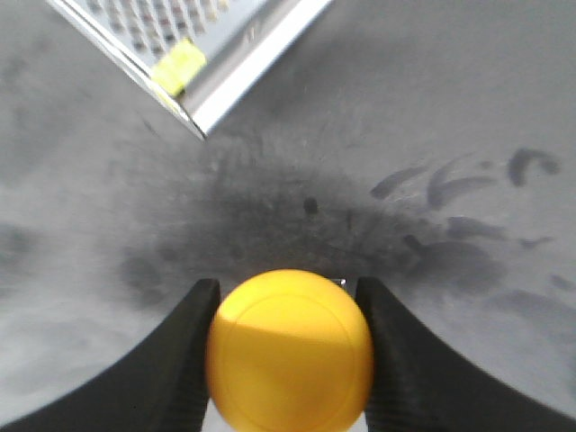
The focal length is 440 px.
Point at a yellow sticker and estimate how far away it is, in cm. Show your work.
Location: (180, 65)
Endpoints: (161, 87), (197, 47)
Apparent span = sqrt((197 - 161)^2 + (87 - 47)^2) = 54 px
Actual span ≈ 1.9 cm
Distance = focal length * actual span / apparent span = 440 * 1.9 / 54 = 15.5 cm
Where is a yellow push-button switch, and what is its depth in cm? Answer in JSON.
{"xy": [288, 355], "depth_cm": 9.6}
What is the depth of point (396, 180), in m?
0.186
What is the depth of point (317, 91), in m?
0.191
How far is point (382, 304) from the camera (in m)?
0.100
